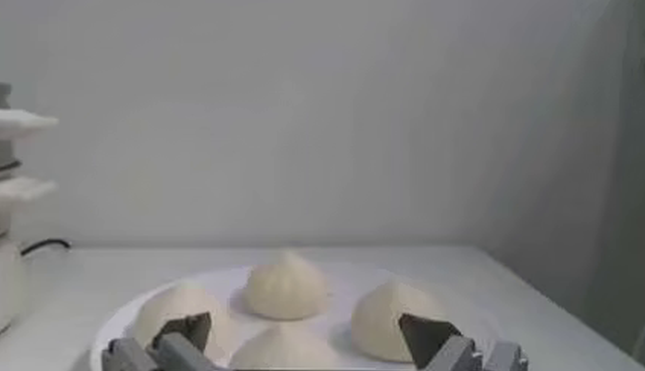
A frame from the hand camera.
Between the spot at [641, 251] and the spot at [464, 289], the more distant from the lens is the spot at [641, 251].
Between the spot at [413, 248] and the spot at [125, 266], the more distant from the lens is the spot at [413, 248].
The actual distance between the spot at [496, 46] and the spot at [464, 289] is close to 32.5 centimetres.
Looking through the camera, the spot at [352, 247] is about 70.4 centimetres away.
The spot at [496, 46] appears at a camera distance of 67.5 centimetres.
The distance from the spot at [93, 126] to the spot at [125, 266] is 18.4 centimetres.
